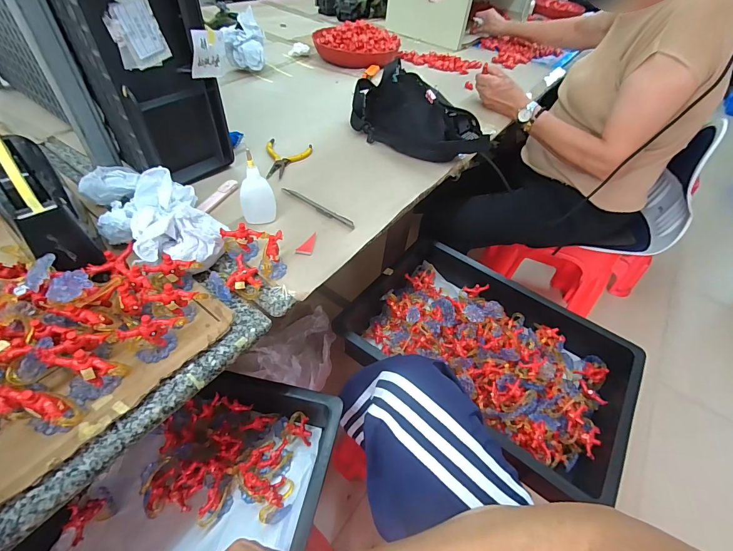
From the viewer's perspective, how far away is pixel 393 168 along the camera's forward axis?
0.617 metres

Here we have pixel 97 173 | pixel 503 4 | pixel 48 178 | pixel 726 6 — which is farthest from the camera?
pixel 503 4

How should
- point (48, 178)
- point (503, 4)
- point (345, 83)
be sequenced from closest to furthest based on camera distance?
1. point (48, 178)
2. point (345, 83)
3. point (503, 4)

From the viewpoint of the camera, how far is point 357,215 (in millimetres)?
529

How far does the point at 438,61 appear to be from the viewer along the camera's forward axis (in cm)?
106.4

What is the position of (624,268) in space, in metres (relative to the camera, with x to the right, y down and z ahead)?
(1.091, -0.028, 1.507)

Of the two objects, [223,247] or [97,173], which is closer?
[223,247]

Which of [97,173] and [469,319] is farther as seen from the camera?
[469,319]

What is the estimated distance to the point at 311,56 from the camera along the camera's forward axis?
104.6 centimetres

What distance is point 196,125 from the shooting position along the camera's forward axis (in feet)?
1.701

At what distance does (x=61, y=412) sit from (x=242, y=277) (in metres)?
0.199

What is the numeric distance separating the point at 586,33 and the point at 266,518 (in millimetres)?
1479

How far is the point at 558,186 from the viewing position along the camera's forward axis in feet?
2.962

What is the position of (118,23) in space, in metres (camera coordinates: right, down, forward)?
(-0.275, -0.279, 0.396)

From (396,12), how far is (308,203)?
1.174 metres

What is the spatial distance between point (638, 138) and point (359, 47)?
70.2 centimetres

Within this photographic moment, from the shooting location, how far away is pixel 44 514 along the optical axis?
27.6 centimetres

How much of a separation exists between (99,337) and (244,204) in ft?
0.752

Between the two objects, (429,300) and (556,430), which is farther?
(429,300)

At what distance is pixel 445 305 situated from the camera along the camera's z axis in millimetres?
716

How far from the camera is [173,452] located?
0.493 m

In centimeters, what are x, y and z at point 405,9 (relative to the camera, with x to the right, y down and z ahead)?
(14.1, -95.9, 128.7)

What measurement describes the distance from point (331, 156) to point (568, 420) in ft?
1.909
